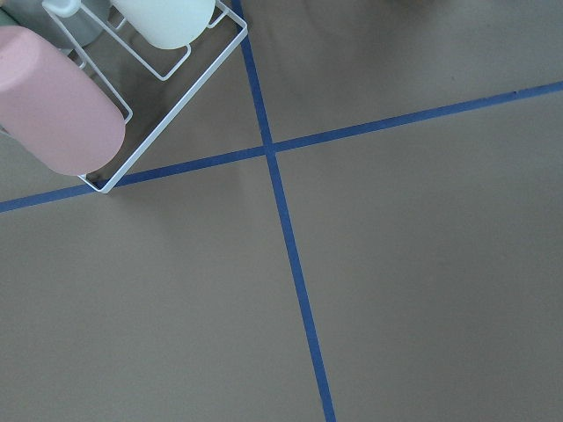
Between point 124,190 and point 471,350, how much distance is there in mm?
379

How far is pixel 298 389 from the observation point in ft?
1.30

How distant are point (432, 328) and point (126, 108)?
0.37 m

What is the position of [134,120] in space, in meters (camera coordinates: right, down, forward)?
(-0.150, -0.094, 0.417)

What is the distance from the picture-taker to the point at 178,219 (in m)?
0.41

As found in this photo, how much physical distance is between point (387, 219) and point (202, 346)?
222 mm

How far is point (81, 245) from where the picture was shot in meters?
0.40

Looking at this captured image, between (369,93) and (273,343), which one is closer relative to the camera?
(273,343)

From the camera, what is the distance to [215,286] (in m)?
0.40

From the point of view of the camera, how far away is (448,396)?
1.303 feet

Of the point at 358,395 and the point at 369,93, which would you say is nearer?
the point at 358,395

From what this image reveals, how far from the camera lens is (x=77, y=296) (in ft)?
1.31

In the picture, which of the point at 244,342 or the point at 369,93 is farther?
the point at 369,93

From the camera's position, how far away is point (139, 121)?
41.7 centimetres

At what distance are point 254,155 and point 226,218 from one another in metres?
0.07

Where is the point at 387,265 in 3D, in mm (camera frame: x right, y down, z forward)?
(105, 52, 408)

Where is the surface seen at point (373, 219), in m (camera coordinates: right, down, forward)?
(0.092, 0.006, 0.412)

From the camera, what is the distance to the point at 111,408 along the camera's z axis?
390mm

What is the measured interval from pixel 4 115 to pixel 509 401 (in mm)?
492

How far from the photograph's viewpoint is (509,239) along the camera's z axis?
16.25 inches

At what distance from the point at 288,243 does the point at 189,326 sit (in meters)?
0.13
